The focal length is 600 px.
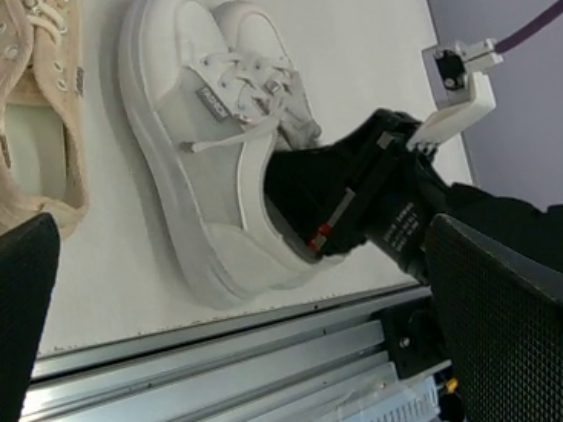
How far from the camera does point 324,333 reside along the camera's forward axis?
0.554 m

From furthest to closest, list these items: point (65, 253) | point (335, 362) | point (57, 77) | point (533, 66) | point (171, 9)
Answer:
point (533, 66) > point (335, 362) > point (171, 9) > point (65, 253) > point (57, 77)

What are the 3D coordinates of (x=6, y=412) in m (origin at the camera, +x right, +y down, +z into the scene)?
(-0.053, 0.039, 0.118)

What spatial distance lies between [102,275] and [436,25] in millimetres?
794

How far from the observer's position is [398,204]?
1.224 feet

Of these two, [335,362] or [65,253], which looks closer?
[65,253]

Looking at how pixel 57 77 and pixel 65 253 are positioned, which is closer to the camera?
pixel 57 77

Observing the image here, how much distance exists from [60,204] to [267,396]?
25.6 cm

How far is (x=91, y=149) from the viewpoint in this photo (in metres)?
0.409

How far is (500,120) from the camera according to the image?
942 millimetres

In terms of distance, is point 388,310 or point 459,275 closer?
point 459,275

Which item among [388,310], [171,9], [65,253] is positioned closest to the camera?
[65,253]

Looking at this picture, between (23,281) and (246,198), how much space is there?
27.6 centimetres

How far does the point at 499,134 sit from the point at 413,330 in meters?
0.445

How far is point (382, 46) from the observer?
76.2 centimetres

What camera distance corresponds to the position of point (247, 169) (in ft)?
1.303

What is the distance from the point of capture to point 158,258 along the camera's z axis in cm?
43.5

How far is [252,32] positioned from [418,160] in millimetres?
196

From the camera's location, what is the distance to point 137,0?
0.421 metres

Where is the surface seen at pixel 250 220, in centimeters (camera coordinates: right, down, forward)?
(-2.1, 0.6, 40.0)

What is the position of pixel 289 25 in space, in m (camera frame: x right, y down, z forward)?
(0.008, -0.194, 0.617)

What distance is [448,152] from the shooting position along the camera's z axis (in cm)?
85.2

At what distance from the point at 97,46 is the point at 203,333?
22.6 centimetres
